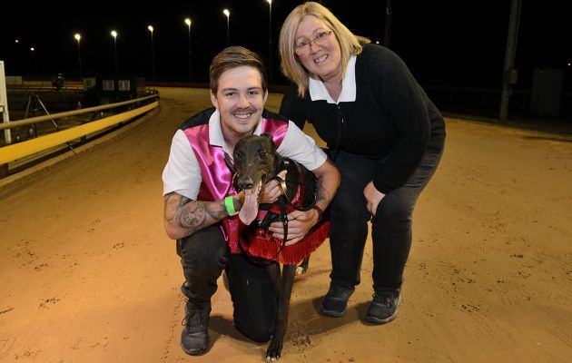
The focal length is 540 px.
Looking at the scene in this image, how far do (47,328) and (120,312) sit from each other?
38cm

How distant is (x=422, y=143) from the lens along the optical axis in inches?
112

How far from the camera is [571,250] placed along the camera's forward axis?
13.1 ft

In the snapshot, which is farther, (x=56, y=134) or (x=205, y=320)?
(x=56, y=134)

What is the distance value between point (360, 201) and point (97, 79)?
17.7 m

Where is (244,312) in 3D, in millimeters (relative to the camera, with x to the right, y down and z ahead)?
(-217, 688, 2811)

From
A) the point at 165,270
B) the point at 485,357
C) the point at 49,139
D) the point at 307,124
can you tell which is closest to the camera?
the point at 485,357

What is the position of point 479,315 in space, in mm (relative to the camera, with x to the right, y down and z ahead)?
(1090, 753, 3012)

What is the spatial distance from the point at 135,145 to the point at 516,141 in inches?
279

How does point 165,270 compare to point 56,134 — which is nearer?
point 165,270

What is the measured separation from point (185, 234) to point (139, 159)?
20.1 ft

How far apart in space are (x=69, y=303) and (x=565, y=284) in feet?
10.0

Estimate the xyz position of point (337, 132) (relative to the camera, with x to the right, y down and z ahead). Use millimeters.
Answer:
(290, -274, 3023)

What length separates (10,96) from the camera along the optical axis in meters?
28.3

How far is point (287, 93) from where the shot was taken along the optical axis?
3.24 metres

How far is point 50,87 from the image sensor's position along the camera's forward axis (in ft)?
125

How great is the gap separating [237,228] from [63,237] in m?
2.43

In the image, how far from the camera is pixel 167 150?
923cm

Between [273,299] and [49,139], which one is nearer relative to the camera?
[273,299]

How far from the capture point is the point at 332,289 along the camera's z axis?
3.15 metres

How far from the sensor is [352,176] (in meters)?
3.12

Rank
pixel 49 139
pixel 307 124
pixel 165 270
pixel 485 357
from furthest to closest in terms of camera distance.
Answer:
pixel 307 124
pixel 49 139
pixel 165 270
pixel 485 357

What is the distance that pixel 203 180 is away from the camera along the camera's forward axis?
264 centimetres
